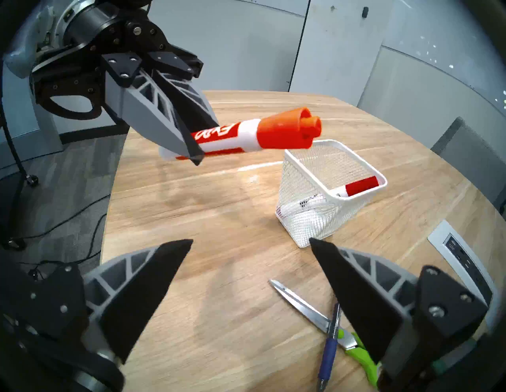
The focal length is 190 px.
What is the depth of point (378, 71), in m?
2.202
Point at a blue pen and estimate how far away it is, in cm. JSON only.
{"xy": [331, 345], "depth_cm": 15.6}
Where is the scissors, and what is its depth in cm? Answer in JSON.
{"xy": [348, 340], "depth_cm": 16.6}
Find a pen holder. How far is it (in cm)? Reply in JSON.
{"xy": [301, 208], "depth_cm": 21.8}
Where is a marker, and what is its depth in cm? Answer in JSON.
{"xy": [294, 128], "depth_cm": 7.9}
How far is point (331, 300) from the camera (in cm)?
20.5
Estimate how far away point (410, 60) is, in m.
1.812
